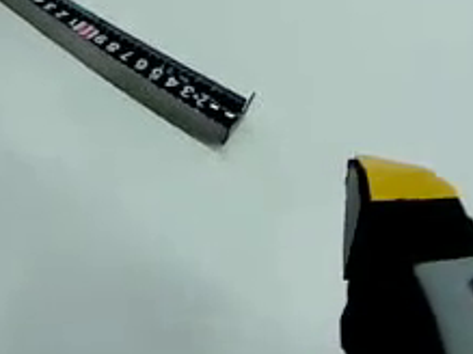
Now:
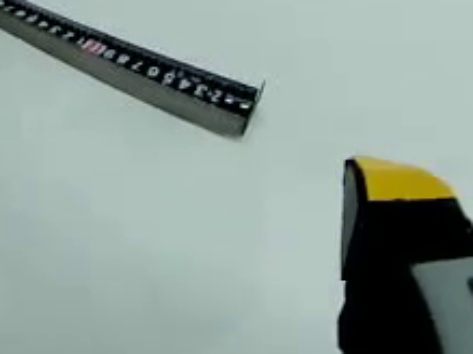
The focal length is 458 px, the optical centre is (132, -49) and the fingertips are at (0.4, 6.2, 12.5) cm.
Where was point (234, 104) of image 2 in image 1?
[219, 111]
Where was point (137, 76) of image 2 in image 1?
[124, 68]
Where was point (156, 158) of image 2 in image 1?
[145, 159]
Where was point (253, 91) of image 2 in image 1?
[241, 101]
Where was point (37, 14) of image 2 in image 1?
out of view
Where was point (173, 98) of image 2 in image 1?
[160, 96]
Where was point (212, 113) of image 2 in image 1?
[197, 118]
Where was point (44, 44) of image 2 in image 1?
[38, 20]
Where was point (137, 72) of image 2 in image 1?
[125, 63]
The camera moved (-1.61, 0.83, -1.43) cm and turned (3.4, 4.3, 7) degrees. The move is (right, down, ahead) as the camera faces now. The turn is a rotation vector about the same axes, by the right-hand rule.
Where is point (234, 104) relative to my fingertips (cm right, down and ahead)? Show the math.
In image 1: (219, 111)
Lens distortion: large, but it has little effect on this depth
With the camera's turn undone = (219, 111) rotated by (-3.4, -4.3, -7) degrees = (206, 130)
Disparity in x = 206 - 234 = -28 px
Pixels from centre = 206 - 132 = 74 px
Depth = (focal length · move right - pixels from centre · move ahead) / disparity = (458 · (-1.61) - 74 · (-1.43)) / (-28) = (-737.38 - (-105.82)) / (-28) = -631.56 / (-28) = 22.6 cm
Right of the camera ≈ 5.3 cm
Down from the camera ≈ 7.9 cm
Offset = (right, down, depth) - fingertips = (5.3, 7.9, 22.6) - (0.4, 6.2, 12.5) = (4.9, 1.7, 10.1) cm
Between the fingers? no
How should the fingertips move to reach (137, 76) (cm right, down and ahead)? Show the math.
In image 1: (124, 68)
Lens distortion: small
With the camera's turn undone = (124, 68) rotated by (-3.4, -4.3, -7) degrees = (105, 100)
Disparity in x = 105 - 137 = -32 px
Pixels from centre = 105 - 132 = -27 px
Depth = (focal length · move right - pixels from centre · move ahead) / disparity = (458 · (-1.61) - (-27) · (-1.43)) / (-32) = (-737.38 - 38.61) / (-32) = -775.99 / (-32) = 24.2 cm
Right of the camera ≈ 0.2 cm
Down from the camera ≈ 6.8 cm
Offset = (right, down, depth) - fingertips = (0.2, 6.8, 24.2) - (0.4, 6.2, 12.5) = (-0.2, 0.6, 11.7) cm
Between the fingers? no
